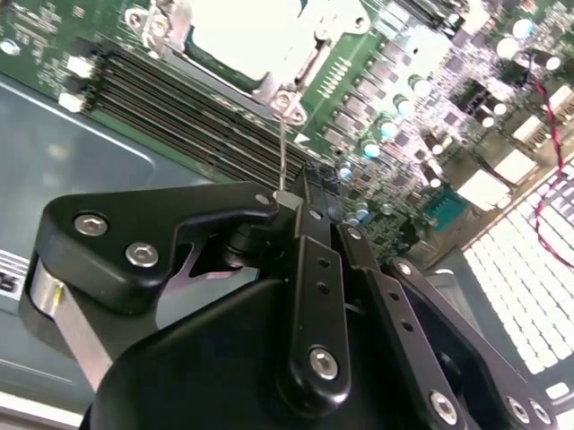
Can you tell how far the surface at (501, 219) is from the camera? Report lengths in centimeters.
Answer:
19.0 cm
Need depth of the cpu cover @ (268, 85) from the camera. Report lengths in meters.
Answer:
0.183 m
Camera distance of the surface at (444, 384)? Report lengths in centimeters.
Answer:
6.9 cm
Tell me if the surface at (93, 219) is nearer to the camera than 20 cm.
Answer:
yes
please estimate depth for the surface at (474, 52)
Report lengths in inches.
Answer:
6.9 in
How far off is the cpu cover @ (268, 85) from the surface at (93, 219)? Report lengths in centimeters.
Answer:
13.2 cm
